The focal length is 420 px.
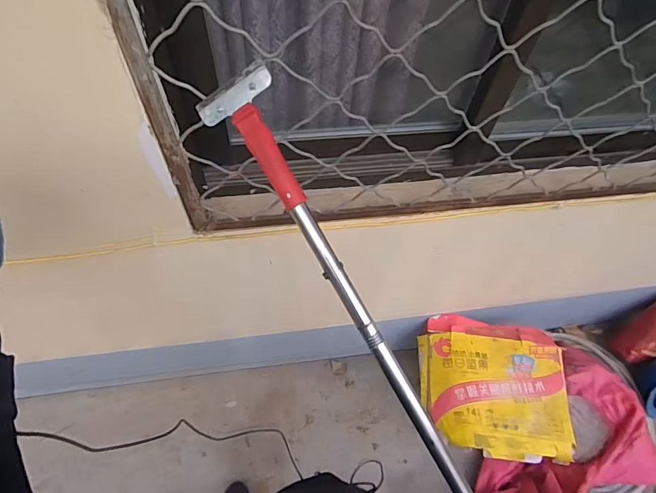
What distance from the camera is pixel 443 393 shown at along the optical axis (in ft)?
4.674

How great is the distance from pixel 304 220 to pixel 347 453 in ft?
4.693

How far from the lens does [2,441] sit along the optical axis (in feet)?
1.269

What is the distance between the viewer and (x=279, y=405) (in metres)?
1.720

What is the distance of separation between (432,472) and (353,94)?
1.383 m

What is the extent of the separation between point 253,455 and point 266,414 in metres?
0.156

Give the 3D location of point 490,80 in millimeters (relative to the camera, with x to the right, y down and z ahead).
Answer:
(305, -310, 793)

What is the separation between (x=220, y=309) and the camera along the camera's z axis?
110.2 centimetres

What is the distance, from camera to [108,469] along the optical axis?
1565mm

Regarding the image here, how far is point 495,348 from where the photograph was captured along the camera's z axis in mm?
1476

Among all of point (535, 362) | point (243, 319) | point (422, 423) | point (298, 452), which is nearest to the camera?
point (422, 423)

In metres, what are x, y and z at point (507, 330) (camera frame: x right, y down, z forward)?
(0.660, 0.308, 1.555)

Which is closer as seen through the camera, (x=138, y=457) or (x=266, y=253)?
(x=266, y=253)

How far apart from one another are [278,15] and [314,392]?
139.6cm

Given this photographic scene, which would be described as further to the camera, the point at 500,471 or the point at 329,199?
the point at 500,471

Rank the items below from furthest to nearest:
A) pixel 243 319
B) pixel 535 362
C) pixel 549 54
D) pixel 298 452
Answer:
pixel 298 452 → pixel 535 362 → pixel 243 319 → pixel 549 54

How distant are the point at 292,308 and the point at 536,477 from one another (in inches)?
45.02

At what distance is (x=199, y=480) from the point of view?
1.575 metres

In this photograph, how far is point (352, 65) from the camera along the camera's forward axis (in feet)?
2.997

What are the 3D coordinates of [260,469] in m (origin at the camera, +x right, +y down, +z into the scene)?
(-0.252, 0.838, 1.591)

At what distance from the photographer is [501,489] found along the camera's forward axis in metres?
1.532

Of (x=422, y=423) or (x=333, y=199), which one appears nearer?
(x=422, y=423)

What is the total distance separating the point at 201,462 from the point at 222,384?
0.956 feet
